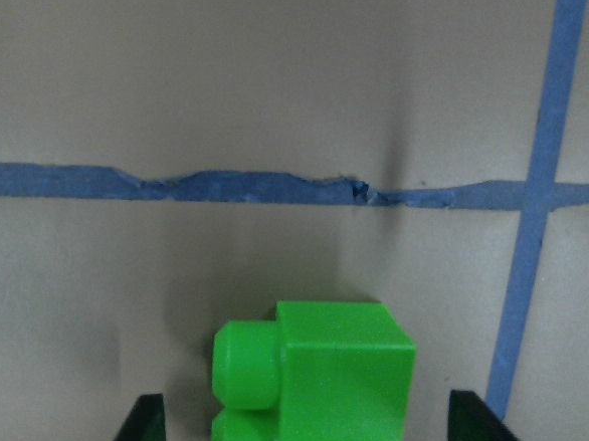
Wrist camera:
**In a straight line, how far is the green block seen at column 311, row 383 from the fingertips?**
0.034 meters

